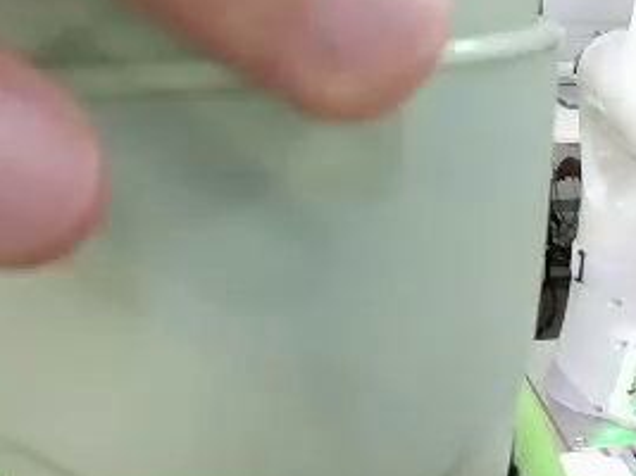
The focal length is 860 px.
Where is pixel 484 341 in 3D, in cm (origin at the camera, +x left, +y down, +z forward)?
(-1.8, 1.1, 9.3)

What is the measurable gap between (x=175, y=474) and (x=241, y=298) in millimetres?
22

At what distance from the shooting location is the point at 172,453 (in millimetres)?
85

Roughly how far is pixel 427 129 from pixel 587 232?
2.808 feet

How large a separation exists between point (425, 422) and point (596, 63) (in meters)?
0.82

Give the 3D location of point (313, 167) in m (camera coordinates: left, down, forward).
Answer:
(0.000, -0.006, 0.075)

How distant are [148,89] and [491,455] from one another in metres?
0.06

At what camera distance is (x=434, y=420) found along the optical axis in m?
0.09

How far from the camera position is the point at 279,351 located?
8.1cm

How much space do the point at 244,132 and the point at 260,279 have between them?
0.045 ft

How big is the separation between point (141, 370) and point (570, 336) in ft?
2.96

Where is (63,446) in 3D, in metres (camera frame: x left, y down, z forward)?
(0.027, 0.023, 0.089)

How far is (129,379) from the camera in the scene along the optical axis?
0.08 meters

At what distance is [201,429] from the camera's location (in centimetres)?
8.4

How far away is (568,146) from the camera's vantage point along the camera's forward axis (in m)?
2.08

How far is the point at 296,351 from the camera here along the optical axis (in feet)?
0.27

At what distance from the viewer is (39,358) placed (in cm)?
8.5

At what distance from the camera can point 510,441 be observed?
0.366 ft
